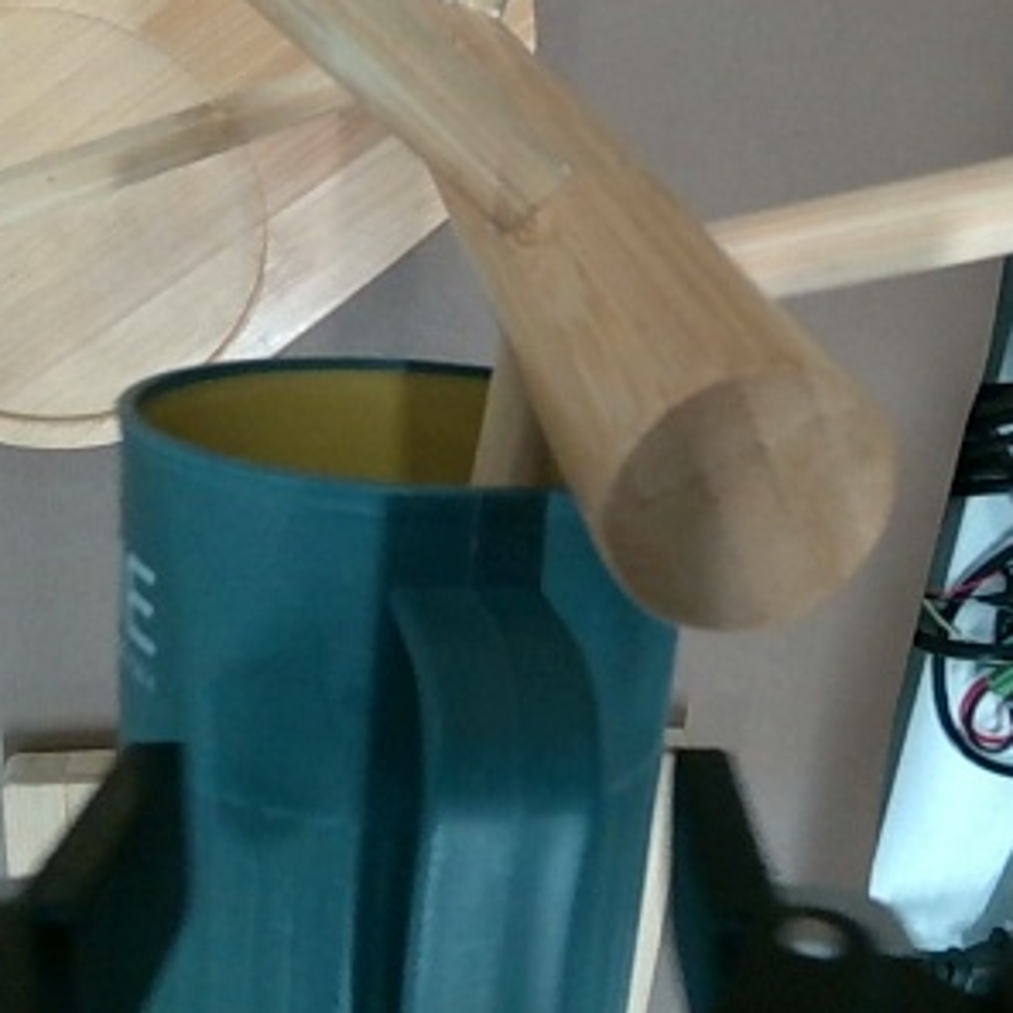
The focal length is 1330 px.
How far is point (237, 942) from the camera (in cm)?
15.3
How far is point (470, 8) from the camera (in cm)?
24.5
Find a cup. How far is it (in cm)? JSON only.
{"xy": [408, 686], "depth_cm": 13.9}
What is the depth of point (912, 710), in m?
0.523
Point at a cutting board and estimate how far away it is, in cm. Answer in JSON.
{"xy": [73, 29], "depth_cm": 34.7}
